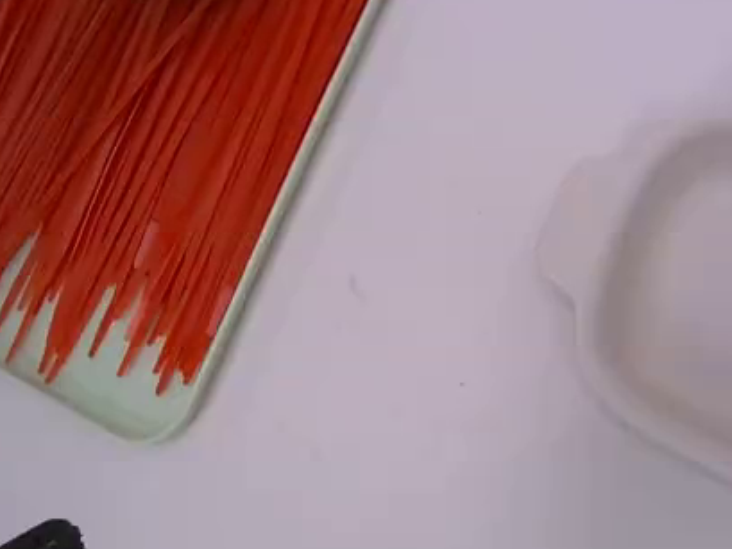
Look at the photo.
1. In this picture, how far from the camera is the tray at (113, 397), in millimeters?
386 mm
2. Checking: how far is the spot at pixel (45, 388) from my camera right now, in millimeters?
400 mm
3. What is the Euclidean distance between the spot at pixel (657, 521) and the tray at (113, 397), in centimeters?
28.0 cm
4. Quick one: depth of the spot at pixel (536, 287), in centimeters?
32.5 cm
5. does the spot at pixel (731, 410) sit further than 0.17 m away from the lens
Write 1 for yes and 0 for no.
1
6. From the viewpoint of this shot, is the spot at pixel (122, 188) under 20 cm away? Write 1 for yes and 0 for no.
0
